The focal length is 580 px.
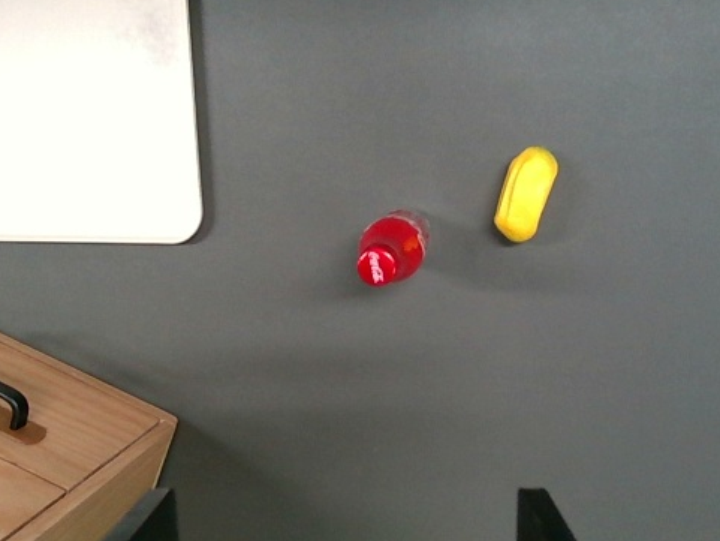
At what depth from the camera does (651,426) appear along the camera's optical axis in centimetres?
55.1

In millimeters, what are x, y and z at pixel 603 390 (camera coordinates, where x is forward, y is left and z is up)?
(553, -240, -118)

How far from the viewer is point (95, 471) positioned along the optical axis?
51.4 cm

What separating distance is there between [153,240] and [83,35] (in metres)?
0.208

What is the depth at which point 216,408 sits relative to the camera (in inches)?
24.74

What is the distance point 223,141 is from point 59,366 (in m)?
0.314

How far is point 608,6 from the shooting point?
497 mm

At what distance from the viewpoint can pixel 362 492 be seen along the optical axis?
616 millimetres

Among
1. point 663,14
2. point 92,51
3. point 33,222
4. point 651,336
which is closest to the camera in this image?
point 663,14

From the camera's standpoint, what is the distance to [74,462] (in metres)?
0.512

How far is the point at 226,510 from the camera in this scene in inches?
25.58

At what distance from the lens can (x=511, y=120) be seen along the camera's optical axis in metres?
0.526

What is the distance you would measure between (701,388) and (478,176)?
0.974 ft

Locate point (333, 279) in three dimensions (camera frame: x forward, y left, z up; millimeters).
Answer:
(580, 27, -10)

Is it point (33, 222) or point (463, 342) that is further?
point (33, 222)

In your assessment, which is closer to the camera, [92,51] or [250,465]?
[92,51]

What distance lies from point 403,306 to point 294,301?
0.367ft

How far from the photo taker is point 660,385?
0.543 meters

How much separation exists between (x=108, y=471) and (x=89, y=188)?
28.5 centimetres

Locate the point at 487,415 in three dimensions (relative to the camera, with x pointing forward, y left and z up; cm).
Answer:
(57.7, -13.0, -14.8)

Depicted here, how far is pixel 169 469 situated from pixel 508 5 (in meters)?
0.593

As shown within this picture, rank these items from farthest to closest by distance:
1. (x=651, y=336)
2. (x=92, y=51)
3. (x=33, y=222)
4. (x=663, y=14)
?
(x=33, y=222) → (x=92, y=51) → (x=651, y=336) → (x=663, y=14)

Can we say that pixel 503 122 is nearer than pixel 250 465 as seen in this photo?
Yes
